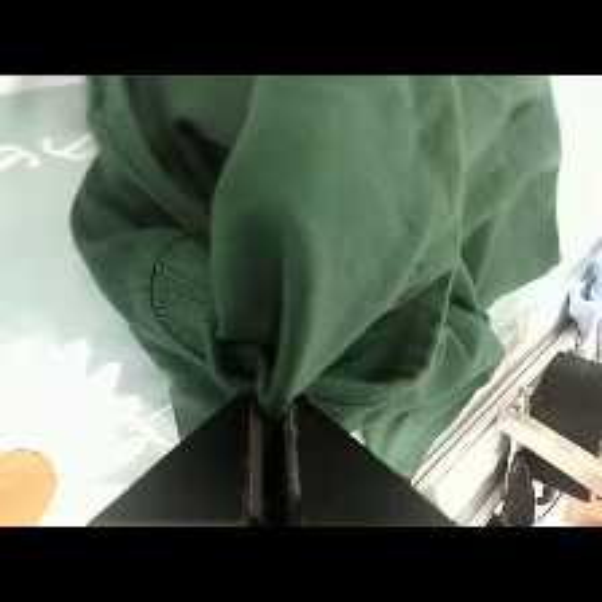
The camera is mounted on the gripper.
| the surface at <44, 425> depth estimate | 22.6cm. |
| the surface at <565, 313> depth estimate | 67.8cm. |
| the surface at <554, 498> depth estimate | 73.1cm. |
| the surface at <549, 485> depth estimate | 65.0cm. |
| the surface at <592, 267> depth estimate | 70.4cm. |
| the surface at <525, 420> depth estimate | 61.3cm. |
